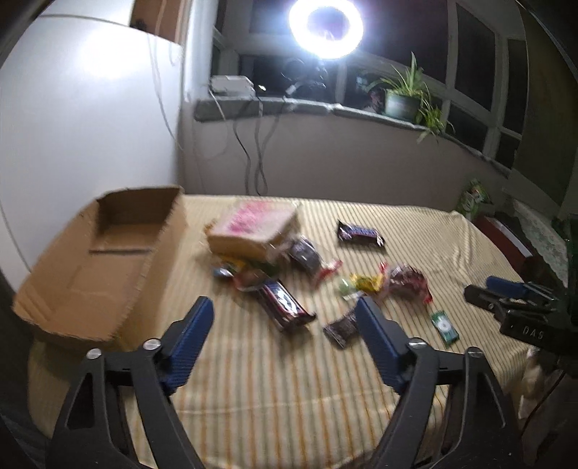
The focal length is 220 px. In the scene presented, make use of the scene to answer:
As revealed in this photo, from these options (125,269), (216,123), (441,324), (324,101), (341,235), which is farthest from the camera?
(324,101)

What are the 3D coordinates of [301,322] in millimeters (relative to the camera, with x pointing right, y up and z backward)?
(15, -76, -192)

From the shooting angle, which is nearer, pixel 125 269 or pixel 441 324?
pixel 441 324

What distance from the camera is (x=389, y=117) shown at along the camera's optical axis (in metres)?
0.650

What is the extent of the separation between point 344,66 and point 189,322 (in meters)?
1.517

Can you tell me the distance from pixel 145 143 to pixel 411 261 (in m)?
0.595

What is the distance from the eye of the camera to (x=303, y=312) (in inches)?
7.71

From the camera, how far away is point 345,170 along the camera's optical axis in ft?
2.307

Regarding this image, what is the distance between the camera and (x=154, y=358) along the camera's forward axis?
61mm

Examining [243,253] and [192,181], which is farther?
[192,181]

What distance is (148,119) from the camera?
397 millimetres

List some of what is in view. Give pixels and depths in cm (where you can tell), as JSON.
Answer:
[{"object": "lit ring lamp", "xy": [325, 26]}, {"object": "striped cloth", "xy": [274, 378], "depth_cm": 15.6}, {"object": "potted plant", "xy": [404, 97], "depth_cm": 58.7}, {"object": "open cardboard box", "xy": [97, 260], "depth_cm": 22.9}, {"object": "dark chocolate bar", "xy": [359, 232], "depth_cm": 32.1}]

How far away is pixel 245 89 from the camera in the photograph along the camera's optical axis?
60.6 cm

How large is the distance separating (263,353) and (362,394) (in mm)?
95

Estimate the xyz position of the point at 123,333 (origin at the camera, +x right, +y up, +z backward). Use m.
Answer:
(-0.112, -0.065, -0.113)

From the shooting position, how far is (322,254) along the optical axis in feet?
0.987

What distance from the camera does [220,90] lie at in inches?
23.25

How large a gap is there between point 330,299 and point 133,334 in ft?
0.643
